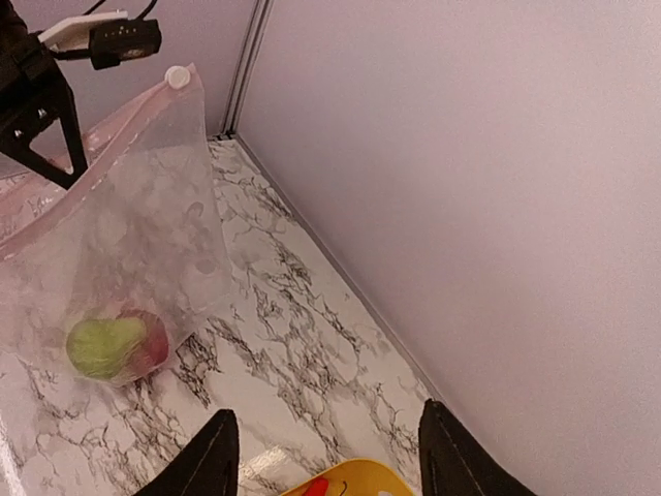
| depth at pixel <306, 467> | 40.0 cm |
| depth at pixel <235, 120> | 85.3 cm |
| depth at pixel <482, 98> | 40.5 cm |
